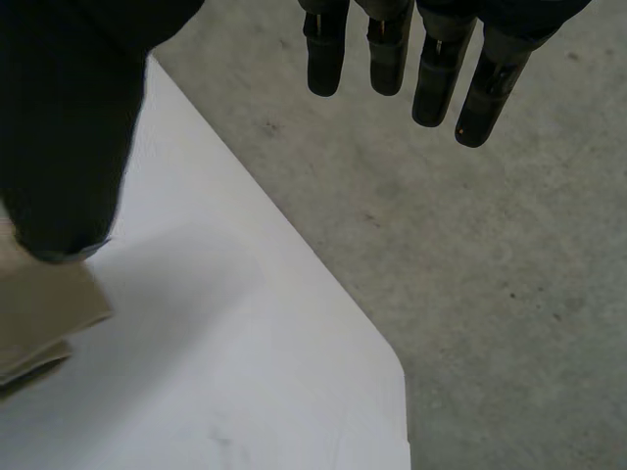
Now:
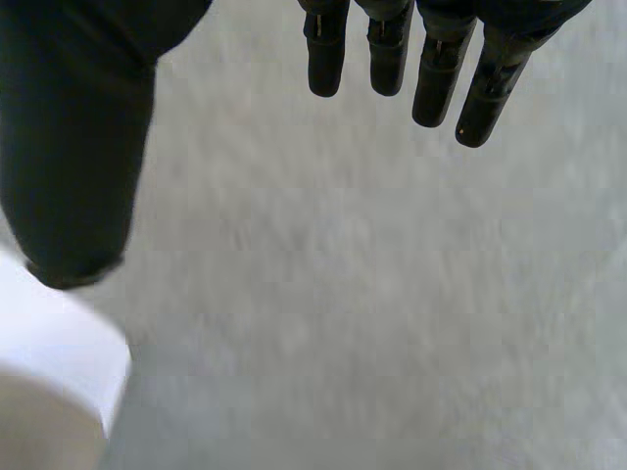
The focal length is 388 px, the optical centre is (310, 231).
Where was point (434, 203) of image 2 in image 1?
out of view
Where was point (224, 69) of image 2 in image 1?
[538, 149]
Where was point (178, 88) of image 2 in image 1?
[492, 164]
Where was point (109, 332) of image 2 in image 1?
[389, 351]
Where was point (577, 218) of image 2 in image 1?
out of view
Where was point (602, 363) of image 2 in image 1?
out of view
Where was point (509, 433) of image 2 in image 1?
out of view
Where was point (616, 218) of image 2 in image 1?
out of view
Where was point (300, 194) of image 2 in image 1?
[585, 264]
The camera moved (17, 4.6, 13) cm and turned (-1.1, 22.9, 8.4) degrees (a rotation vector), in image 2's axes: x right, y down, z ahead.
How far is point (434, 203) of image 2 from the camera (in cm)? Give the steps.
Match in image 1: out of view, so can't triangulate
Depth ≈ 59.2 cm
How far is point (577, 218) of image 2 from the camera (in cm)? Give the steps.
Match in image 1: out of view, so can't triangulate
Depth ≈ 66.3 cm
